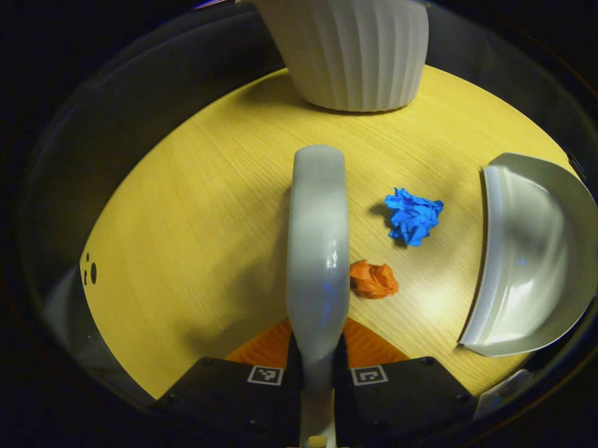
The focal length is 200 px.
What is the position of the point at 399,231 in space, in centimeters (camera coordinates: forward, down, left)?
(13.4, 0.6, -7.4)

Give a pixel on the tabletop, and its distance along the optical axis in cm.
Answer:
[195, 236], 18.2 cm

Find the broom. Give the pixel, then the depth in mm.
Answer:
(317, 249), 105 mm

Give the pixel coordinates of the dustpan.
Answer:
[532,261]

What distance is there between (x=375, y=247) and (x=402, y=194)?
5.0 centimetres

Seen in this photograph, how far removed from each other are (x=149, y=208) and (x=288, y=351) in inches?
10.33

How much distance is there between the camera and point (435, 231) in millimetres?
133

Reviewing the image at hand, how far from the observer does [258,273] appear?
0.513 feet

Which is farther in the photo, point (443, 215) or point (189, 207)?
point (189, 207)

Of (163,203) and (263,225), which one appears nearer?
(263,225)

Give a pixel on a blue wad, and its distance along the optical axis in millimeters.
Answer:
[413, 216], 128 millimeters

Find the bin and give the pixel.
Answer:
(351, 56)

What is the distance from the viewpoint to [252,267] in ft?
0.522

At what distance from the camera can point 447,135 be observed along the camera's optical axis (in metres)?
0.157

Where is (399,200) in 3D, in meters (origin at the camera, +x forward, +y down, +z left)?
(0.131, -0.020, -0.073)

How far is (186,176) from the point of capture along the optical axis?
21.6cm

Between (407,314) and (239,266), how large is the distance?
0.472 ft

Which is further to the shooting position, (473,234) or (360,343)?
(473,234)

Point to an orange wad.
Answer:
(374, 279)

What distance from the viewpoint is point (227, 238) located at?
0.173 metres

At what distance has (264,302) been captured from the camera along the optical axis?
147 millimetres

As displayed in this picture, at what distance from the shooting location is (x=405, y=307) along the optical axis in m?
0.122

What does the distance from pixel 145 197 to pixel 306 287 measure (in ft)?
0.919
